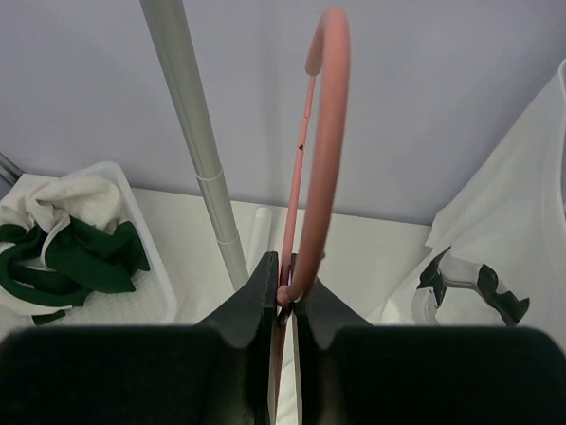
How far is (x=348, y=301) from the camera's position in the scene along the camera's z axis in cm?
58.8

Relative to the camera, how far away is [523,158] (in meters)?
0.344

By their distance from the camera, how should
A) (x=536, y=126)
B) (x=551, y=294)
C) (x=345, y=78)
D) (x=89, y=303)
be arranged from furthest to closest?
(x=89, y=303), (x=536, y=126), (x=551, y=294), (x=345, y=78)

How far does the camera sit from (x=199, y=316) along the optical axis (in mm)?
599

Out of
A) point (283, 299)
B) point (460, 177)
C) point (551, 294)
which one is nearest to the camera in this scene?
point (283, 299)

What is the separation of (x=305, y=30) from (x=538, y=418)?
0.418 m

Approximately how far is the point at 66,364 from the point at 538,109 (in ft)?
1.366

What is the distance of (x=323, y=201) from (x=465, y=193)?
0.463 meters

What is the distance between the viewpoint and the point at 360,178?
0.586m

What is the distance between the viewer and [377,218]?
2.182ft

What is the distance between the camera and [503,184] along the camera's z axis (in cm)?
36.9

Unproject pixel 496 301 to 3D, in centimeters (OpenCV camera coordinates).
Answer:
(20.4, 8.5, 34.8)

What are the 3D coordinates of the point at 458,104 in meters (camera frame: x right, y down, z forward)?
(0.205, -0.126, 0.428)

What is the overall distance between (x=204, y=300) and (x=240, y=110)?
1.018ft

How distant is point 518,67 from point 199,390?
45.5 cm

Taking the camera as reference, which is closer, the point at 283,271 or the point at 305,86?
the point at 283,271

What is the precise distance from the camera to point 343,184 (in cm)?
60.7

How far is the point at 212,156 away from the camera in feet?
0.878

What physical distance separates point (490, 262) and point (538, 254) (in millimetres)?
75

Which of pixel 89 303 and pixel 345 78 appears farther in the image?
pixel 89 303

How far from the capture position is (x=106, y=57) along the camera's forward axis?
0.483 m

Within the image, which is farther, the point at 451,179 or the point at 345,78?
the point at 451,179

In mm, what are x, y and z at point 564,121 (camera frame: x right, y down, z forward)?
(219, -70, 282)
